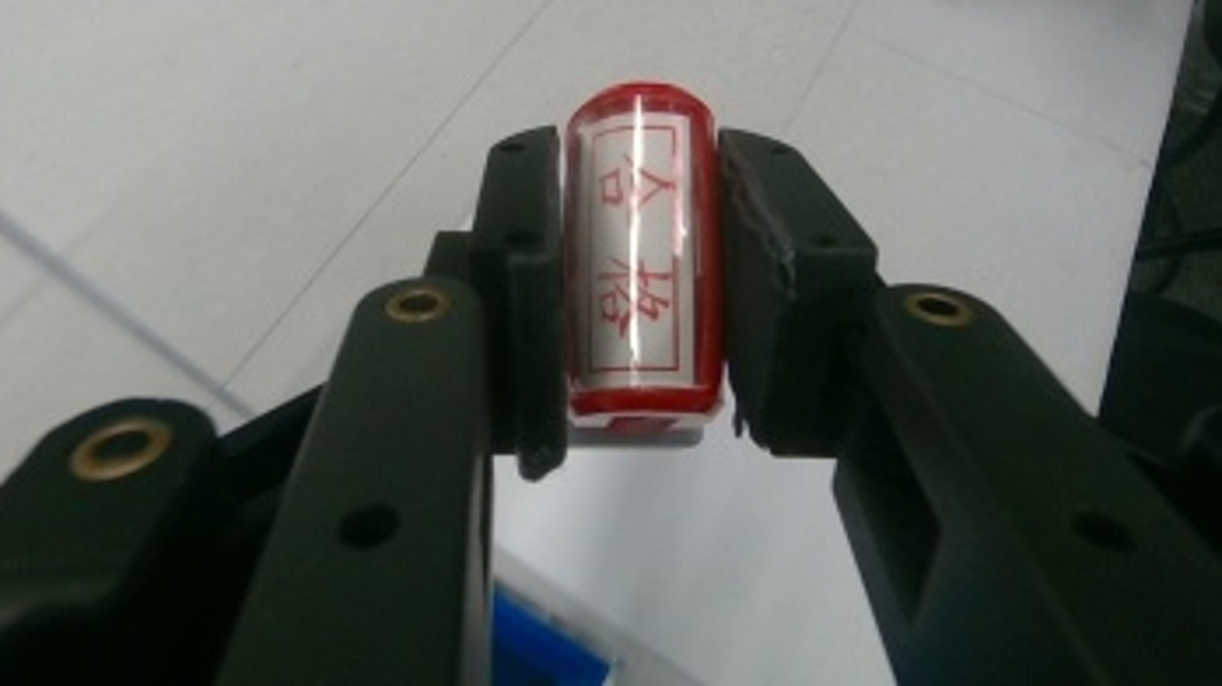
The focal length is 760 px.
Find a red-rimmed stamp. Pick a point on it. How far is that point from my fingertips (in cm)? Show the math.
Where the fingertips would meet: at (618, 233), depth ≈ 10.8 cm
Red-rimmed stamp: at (642, 264), depth ≈ 10.3 cm
Ahead = object depth − fingertip depth = 10.3 − 10.8 = -0.5 cm
Right of the fingertips ≈ 0.3 cm
Down from the fingertips ≈ 0.4 cm
Straight-line distance = √(ahead² + right² + down²) = √((-0.5)² + 0.3² + 0.4²) = 0.7 cm
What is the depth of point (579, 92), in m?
0.242
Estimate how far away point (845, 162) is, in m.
0.235
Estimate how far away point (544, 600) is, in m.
0.172
